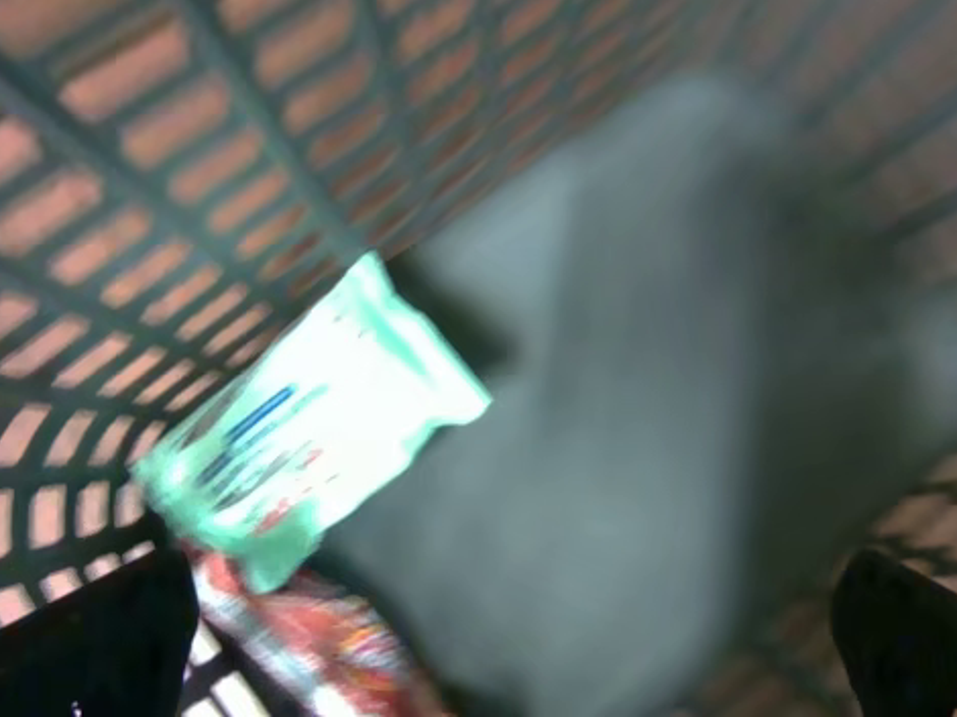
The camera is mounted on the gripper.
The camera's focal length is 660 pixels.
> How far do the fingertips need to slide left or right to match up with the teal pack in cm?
7.6 left
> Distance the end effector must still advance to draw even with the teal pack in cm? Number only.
14.5
